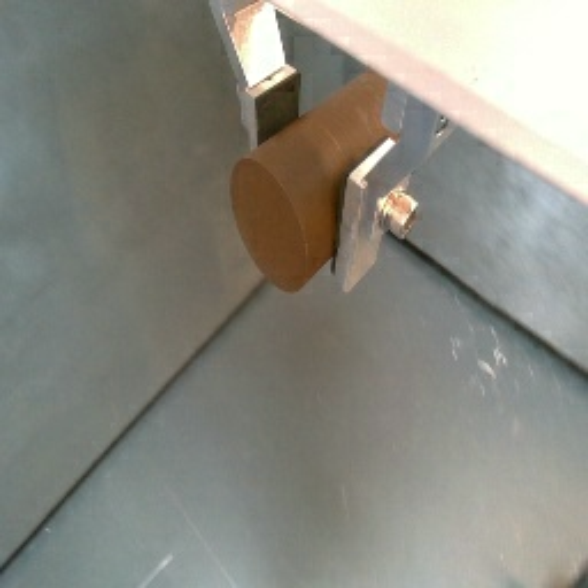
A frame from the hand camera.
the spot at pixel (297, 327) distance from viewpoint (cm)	29.8
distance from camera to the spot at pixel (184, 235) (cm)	27.0
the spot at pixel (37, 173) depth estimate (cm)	21.7
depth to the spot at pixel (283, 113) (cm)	14.1
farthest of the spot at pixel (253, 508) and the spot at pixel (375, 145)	spot at pixel (253, 508)
